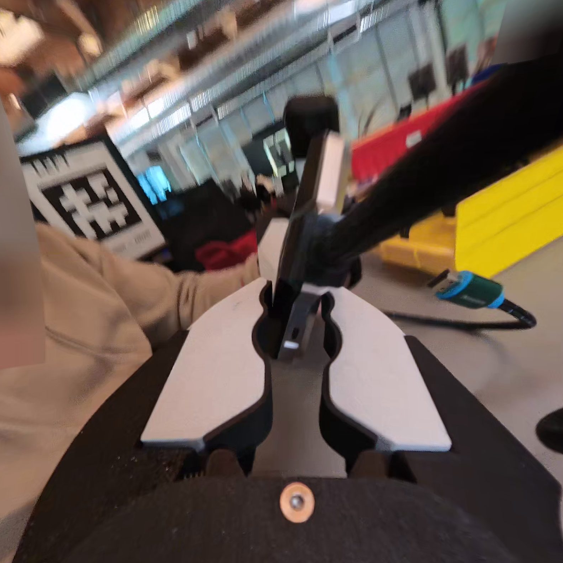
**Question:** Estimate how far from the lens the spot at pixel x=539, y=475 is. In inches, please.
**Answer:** Approx. 5.4 in

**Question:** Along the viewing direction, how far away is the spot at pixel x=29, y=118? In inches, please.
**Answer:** Approx. 148.8 in

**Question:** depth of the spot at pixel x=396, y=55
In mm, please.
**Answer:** Approx. 5123 mm

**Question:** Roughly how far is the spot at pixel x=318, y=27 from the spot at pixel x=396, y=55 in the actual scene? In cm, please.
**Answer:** Approx. 141.2 cm

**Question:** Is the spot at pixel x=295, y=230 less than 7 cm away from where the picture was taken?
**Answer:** No

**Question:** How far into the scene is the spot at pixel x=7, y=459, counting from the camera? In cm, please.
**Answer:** Approx. 22.7 cm

